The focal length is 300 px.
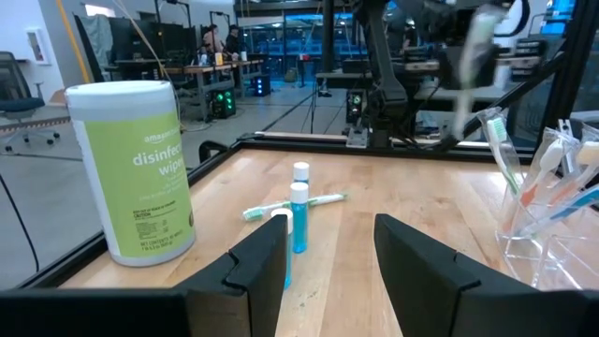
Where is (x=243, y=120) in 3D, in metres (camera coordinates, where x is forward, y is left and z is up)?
(4.587, 0.881, 0.777)

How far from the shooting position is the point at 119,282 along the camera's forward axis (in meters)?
0.359

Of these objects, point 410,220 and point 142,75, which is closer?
point 410,220

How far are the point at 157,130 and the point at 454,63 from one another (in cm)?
41.3

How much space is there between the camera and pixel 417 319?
0.074m

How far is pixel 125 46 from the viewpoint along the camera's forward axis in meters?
3.653

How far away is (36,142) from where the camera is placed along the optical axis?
3.883m

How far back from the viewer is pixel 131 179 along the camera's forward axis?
1.104 feet

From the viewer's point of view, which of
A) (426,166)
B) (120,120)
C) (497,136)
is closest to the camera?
(120,120)

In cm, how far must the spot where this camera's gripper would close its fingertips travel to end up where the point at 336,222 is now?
38.0

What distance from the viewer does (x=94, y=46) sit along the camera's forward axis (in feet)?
11.190

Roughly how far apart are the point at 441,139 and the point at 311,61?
16.464 ft

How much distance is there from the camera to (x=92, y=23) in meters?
3.393

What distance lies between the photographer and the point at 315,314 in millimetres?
314

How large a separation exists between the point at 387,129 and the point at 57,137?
462.4cm

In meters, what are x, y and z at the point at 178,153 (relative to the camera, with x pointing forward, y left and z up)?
(0.372, 0.152, 0.022)

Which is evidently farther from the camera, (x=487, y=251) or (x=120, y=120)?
(x=487, y=251)

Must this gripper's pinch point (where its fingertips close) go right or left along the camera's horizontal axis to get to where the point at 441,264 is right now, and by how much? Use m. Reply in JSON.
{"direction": "right", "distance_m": 0.021}

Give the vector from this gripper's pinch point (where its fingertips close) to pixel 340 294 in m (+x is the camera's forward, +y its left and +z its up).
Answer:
(0.229, -0.033, -0.118)

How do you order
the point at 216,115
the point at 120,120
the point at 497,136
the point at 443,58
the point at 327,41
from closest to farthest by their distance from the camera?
the point at 120,120 < the point at 497,136 < the point at 443,58 < the point at 327,41 < the point at 216,115

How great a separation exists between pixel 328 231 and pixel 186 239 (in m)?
0.200

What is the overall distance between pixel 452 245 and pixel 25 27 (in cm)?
633.8

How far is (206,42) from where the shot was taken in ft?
16.254

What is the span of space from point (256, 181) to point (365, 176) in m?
0.231

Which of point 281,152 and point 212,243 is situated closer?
point 212,243

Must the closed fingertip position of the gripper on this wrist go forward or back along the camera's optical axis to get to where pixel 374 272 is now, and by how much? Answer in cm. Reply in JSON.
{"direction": "forward", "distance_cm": 26.1}

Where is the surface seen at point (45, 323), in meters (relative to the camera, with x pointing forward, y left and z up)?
(0.036, 0.031, -0.018)
